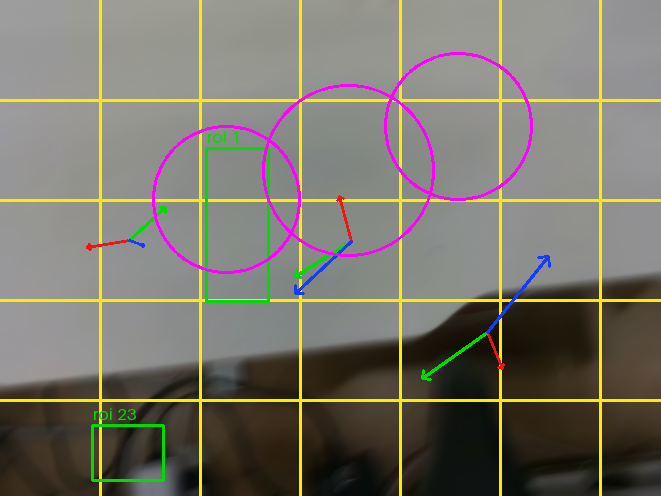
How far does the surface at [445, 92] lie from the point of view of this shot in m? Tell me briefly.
0.480 meters or so.
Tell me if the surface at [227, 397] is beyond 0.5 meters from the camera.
Yes.
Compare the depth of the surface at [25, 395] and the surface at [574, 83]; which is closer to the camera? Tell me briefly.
Closer: the surface at [574, 83]
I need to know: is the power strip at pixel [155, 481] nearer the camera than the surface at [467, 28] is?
No.
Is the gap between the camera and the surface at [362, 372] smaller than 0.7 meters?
No.
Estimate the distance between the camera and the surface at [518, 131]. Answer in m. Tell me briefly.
About 0.473 meters.
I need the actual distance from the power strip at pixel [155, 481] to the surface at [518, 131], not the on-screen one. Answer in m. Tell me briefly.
That's roughly 0.893 meters.
